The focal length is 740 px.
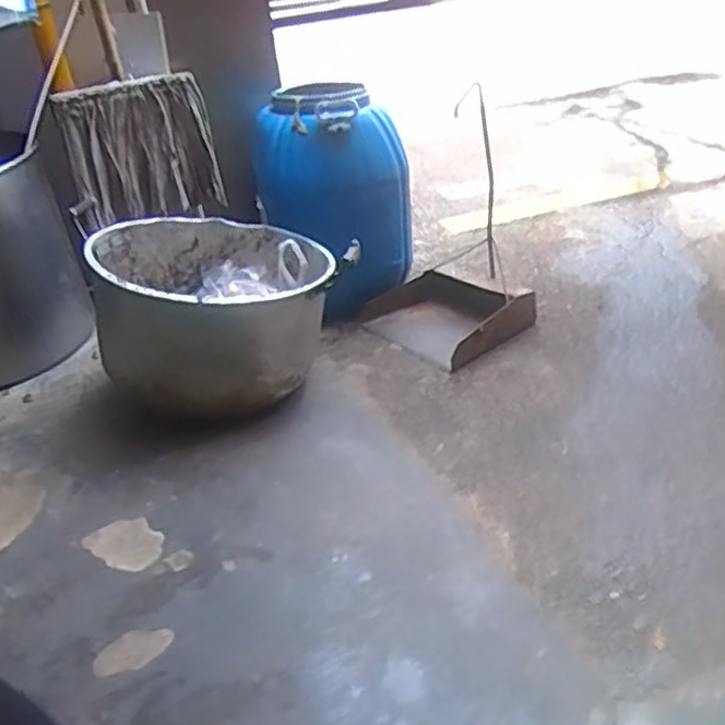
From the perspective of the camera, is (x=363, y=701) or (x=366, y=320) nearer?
(x=363, y=701)

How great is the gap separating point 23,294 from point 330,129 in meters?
0.877

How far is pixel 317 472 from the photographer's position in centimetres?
129.1

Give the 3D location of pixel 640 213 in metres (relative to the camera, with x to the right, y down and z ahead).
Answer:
(0.941, -0.505, 2.511)

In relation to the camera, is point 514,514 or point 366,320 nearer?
point 514,514

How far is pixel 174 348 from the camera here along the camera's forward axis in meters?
1.346

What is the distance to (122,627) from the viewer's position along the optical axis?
3.351ft

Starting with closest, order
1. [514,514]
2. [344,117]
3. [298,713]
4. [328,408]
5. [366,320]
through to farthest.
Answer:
[298,713] < [514,514] < [328,408] < [344,117] < [366,320]

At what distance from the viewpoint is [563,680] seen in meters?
0.922

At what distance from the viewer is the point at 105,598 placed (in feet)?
3.539

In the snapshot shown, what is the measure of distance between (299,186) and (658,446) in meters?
1.060

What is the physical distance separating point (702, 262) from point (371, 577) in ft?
4.981

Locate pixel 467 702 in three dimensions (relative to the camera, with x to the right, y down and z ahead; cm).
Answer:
(12.5, 40.4, 87.9)

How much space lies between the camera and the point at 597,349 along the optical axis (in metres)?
1.708

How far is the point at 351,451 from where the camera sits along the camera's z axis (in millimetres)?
1358

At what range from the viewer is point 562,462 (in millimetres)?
1334

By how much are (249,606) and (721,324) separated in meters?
1.306

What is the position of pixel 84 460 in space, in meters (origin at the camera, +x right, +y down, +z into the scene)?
(-0.533, 0.188, 1.422)

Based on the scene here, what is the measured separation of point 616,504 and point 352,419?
51.8 cm

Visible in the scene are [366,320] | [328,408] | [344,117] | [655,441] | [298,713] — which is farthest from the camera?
[366,320]

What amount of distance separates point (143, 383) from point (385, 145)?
817mm

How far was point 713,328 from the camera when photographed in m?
1.748

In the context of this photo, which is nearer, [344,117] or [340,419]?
[340,419]
